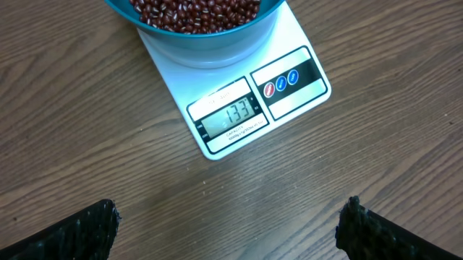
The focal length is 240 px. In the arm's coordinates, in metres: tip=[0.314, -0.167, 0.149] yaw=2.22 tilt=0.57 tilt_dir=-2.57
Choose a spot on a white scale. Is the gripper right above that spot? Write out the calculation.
White scale: pixel (241, 91)
Spot straight below the gripper: (223, 179)
Offset right in the image ≈ 0.017 m
Offset up in the image ≈ 0.090 m
Image right, in the arm's axes = (cos(yaw), sin(yaw)) = (cos(2.22), sin(2.22)) = (-0.605, 0.797)
Image up, in the arm's axes = (-sin(yaw), cos(yaw)) = (-0.797, -0.605)
Move = offset right × image right + offset up × image up = 0.017 × (-0.605, 0.797) + 0.090 × (-0.797, -0.605) = (-0.082, -0.041) m
New position = tip + move = (0.314, -0.167) + (-0.082, -0.041) = (0.232, -0.208) m
Distance to move = √((-0.082)² + (-0.041)²) = 0.092 m
Lined up (within 0.02 m)? 0.092 ≥ 0.02, so no
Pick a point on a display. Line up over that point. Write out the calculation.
Display: pixel (236, 112)
Spot straight below the gripper: (223, 179)
Offset right in the image ≈ 0.012 m
Offset up in the image ≈ 0.069 m
Image right, in the arm's axes = (cos(yaw), sin(yaw)) = (cos(2.22), sin(2.22)) = (-0.605, 0.797)
Image up, in the arm's axes = (-sin(yaw), cos(yaw)) = (-0.797, -0.605)
Move = offset right × image right + offset up × image up = 0.012 × (-0.605, 0.797) + 0.069 × (-0.797, -0.605) = (-0.062, -0.032) m
New position = tip + move = (0.314, -0.167) + (-0.062, -0.032) = (0.252, -0.199) m
Distance to move = √((-0.062)² + (-0.032)²) = 0.070 m
Lined up before the move (within 0.02 m)? 0.070 ≥ 0.02, so no
